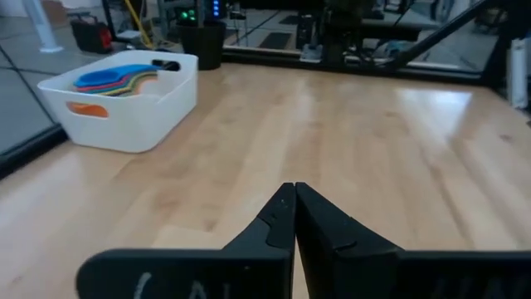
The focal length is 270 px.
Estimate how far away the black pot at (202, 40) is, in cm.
60.9
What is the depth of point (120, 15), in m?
4.371
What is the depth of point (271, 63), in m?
0.702
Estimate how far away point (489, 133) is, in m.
0.436
